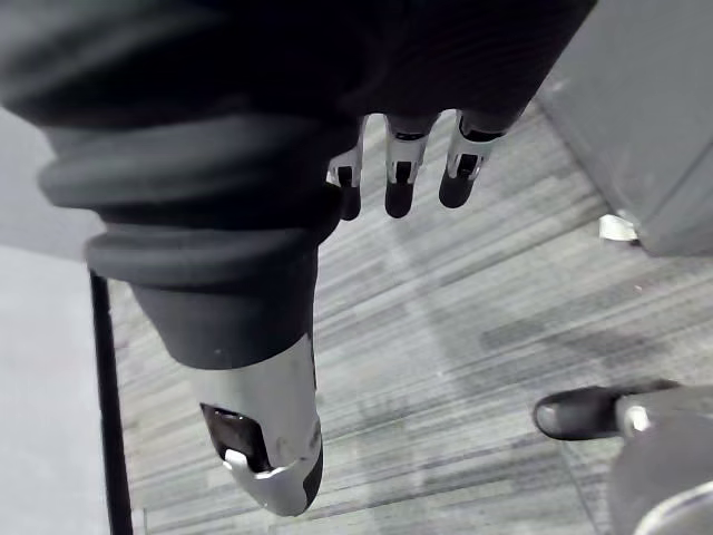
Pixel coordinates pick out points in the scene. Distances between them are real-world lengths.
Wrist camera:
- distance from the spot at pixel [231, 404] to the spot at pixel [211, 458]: 37.2 in
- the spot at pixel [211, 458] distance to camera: 33.3 in
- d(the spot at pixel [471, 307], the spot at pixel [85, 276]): 44.2 in
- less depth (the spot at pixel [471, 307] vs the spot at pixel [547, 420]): the spot at pixel [547, 420]
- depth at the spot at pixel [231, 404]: 2.7 in
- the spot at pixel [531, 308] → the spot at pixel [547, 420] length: 7.1 in
